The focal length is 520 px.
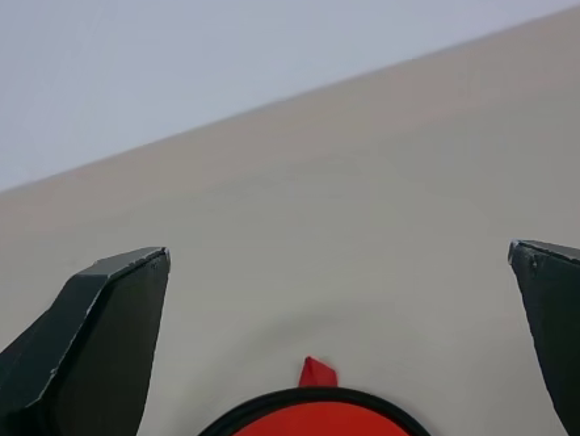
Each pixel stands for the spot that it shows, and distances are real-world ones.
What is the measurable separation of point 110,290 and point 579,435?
74 millimetres

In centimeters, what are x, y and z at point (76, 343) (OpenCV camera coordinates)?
(-2.7, 1.6, 6.4)

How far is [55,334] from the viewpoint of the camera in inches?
2.56

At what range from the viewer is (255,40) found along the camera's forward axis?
61.0cm

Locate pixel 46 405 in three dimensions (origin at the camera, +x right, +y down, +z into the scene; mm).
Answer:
(-27, 21, 58)

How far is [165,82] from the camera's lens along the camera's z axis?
0.647 meters

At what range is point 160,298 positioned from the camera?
0.326 feet

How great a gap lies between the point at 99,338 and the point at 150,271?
0.081ft

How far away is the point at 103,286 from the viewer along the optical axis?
0.240 ft

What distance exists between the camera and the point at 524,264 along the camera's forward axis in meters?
0.099

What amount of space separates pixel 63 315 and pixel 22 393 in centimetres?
1.2

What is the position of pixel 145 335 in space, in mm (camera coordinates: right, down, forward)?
(-25, 20, 88)

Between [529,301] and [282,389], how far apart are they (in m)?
0.194

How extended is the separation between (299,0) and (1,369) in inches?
23.00

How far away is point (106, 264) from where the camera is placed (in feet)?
0.272

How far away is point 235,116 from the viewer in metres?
0.648

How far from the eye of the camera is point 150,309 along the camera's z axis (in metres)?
0.092

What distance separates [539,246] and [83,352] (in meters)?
0.078
